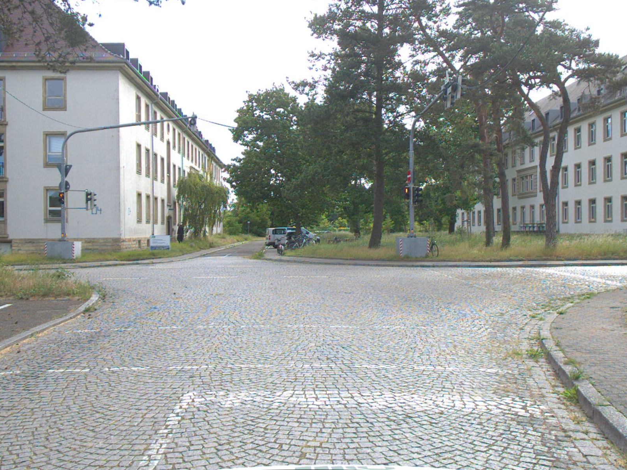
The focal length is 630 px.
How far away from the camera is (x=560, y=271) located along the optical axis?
75.7ft

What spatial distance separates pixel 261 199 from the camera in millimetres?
49912

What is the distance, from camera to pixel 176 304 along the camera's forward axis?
13.3 meters

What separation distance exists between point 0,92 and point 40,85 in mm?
2598

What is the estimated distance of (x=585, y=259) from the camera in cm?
2933

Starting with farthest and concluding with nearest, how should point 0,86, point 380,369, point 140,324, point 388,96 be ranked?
point 0,86 > point 388,96 > point 140,324 > point 380,369

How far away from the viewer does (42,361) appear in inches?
301

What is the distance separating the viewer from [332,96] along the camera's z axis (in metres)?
35.7

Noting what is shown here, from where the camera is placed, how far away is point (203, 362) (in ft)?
24.1

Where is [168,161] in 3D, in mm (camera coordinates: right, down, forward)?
(-13606, -6577, 59233)

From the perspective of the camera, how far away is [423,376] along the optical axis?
21.8ft

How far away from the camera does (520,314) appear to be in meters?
11.8

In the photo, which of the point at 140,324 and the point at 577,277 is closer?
the point at 140,324

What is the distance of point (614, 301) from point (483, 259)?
16204mm

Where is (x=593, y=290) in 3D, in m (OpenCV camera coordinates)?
(7.39, 1.40, 16.72)

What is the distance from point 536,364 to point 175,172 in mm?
57543

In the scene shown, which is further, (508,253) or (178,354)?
(508,253)

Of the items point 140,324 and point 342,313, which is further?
point 342,313

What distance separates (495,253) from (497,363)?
2414cm

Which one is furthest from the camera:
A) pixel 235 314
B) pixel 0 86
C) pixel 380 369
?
pixel 0 86

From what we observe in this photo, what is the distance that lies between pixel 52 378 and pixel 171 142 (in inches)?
2170

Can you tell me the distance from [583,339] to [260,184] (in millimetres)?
42855

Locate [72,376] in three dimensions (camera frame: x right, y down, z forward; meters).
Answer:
(-2.59, 1.46, 6.80)
